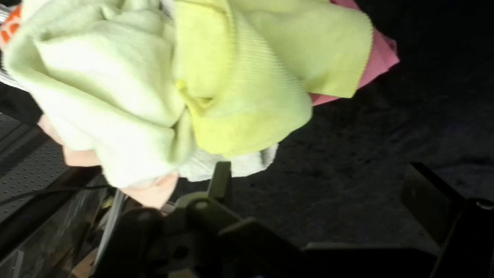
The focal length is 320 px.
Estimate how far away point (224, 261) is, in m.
0.094
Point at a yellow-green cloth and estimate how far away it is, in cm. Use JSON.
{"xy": [259, 45], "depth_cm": 21.3}
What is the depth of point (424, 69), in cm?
33.3
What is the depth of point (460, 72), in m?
0.327
